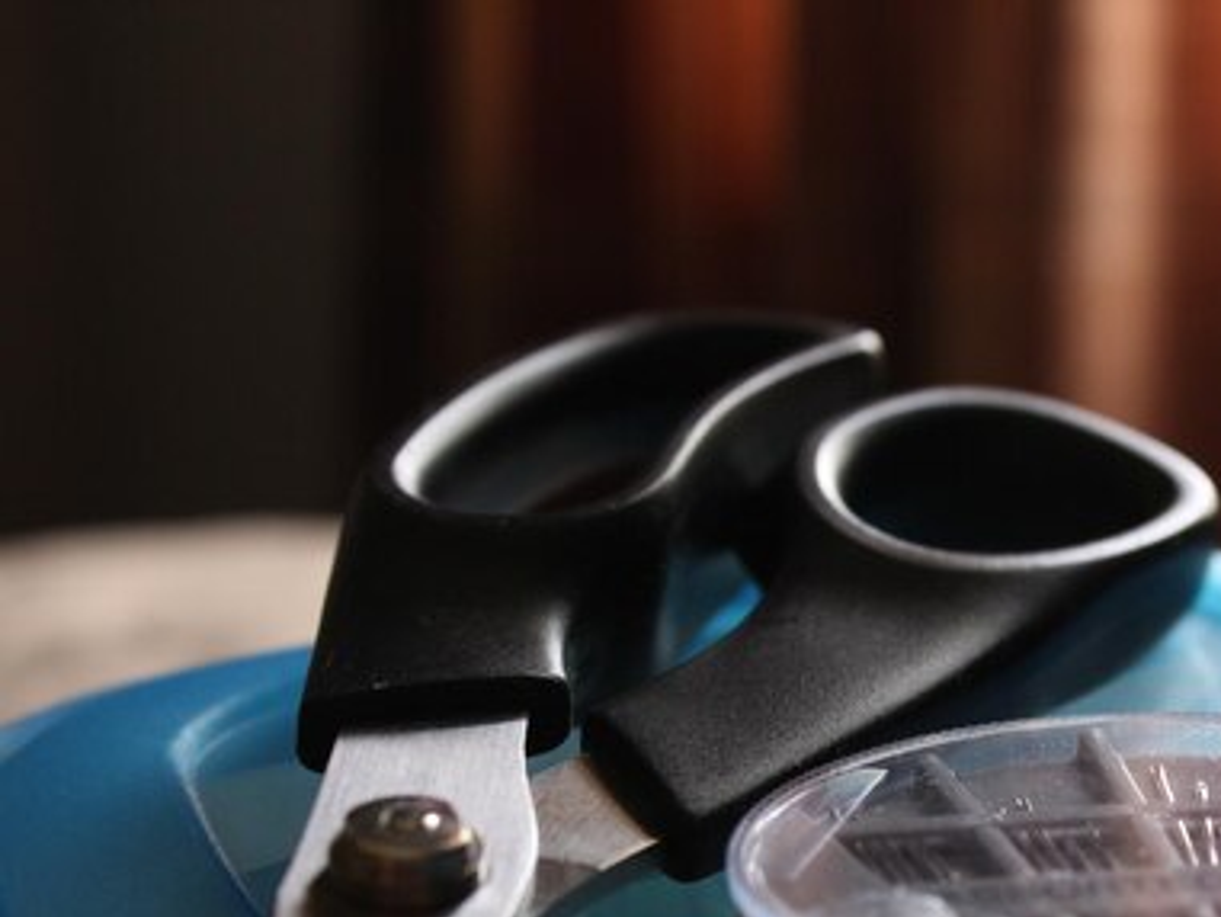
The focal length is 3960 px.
Q: camera to the black scissors handle located at (x=918, y=604) distance pls
Reply in plain English.
A: 33.4 centimeters.
Q: Checking: how far is the scissors pivot screw from my camera right now? Reply in plain English.
A: Approximately 27.7 centimeters.
Q: Distance from camera to the round clear plastic case: does it exceed 40 centimeters? (yes/no)
A: no
Q: Please determine how far apart the spot at pixel (x=930, y=713) and the scissors pivot screw located at (x=405, y=854) are. Reply in plain English.
A: That's roughly 6.0 centimeters.
Q: How far back from the lens is the spot at pixel (x=453, y=540)? Reply in plain English.
A: The depth is 33.2 centimeters.
